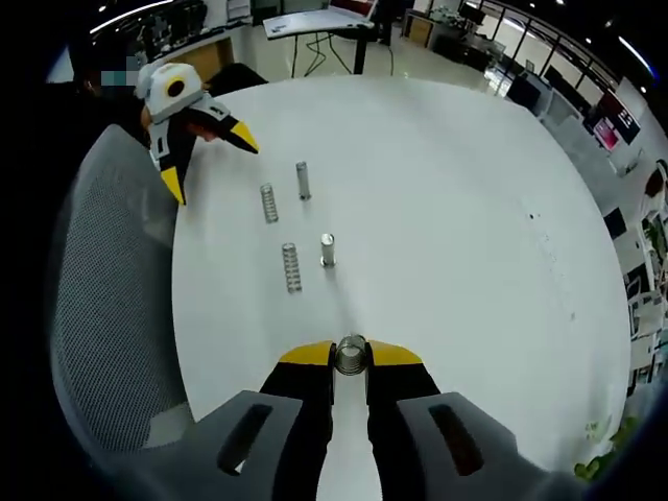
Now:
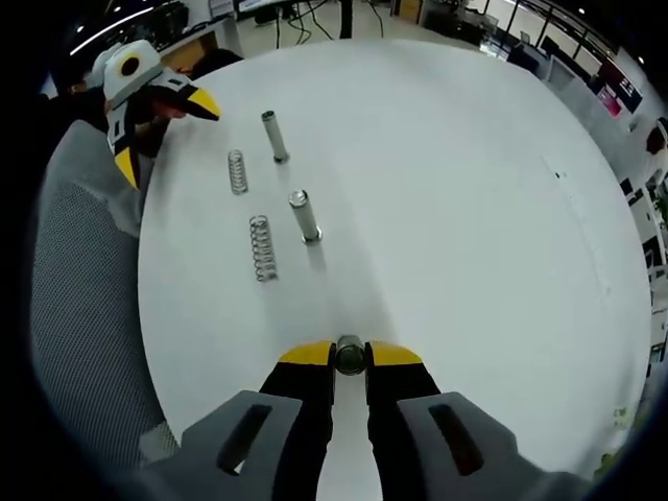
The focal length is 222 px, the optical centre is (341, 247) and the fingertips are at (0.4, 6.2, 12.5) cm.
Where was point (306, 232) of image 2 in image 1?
[325, 258]
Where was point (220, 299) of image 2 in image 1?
[256, 305]
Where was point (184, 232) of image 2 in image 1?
[220, 248]
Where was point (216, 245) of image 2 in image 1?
[252, 262]
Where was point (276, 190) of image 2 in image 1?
[301, 222]
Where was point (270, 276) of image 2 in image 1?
[296, 288]
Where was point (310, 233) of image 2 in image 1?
[328, 259]
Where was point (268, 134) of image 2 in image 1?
[299, 178]
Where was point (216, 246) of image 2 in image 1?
[252, 263]
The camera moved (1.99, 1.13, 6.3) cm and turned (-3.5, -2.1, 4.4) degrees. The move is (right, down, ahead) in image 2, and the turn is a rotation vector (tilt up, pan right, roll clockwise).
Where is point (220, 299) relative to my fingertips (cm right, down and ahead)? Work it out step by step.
Match in image 1: (256, 305)
Lens distortion: too large to triangulate
Estimated depth ≈ 15.8 cm
Right of the camera ≈ -9.8 cm
Down from the camera ≈ 4.2 cm
From the fingertips = (right, down, depth) - fingertips = (-9.8, 4.2, 15.8) - (0.4, 6.2, 12.5) = (-10.2, -2.0, 3.3) cm
Between the fingers? no
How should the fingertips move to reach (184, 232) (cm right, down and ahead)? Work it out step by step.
Match in image 1: (220, 248)
Lens distortion: too large to triangulate
Estimated depth ≈ 18.0 cm
Right of the camera ≈ -15.7 cm
Down from the camera ≈ -1.5 cm
From the fingertips = (right, down, depth) - fingertips = (-15.7, -1.5, 18.0) - (0.4, 6.2, 12.5) = (-16.1, -7.7, 5.5) cm
Between the fingers? no
